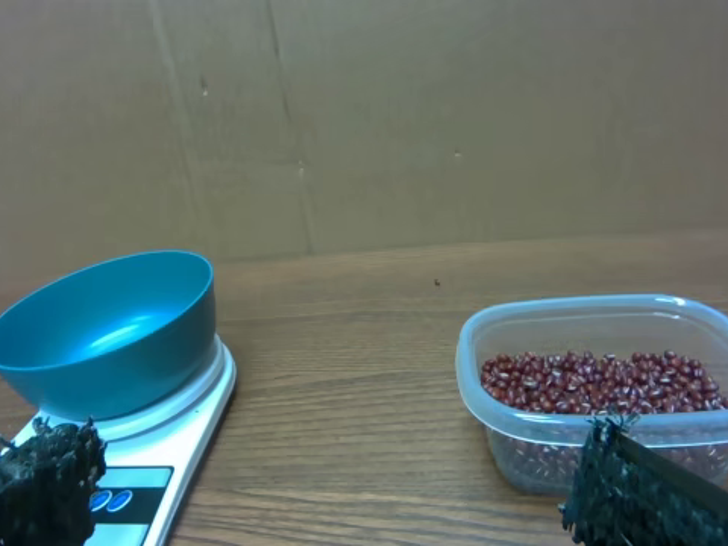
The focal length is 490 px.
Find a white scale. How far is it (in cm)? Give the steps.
Pixel: (156, 439)
Edges: (105, 420), (199, 463)
Apparent size = sqrt((199 - 105)^2 + (463 - 420)^2) = 103 px
Actual size: about 7.3 cm
Depth = focal length * actual size / apparent size = 490 * 7.3 / 103 = 34.7 cm
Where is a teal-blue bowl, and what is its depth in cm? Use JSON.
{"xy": [102, 313], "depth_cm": 43.3}
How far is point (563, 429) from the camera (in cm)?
23.5
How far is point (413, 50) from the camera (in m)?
0.528
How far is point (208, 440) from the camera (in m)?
0.366
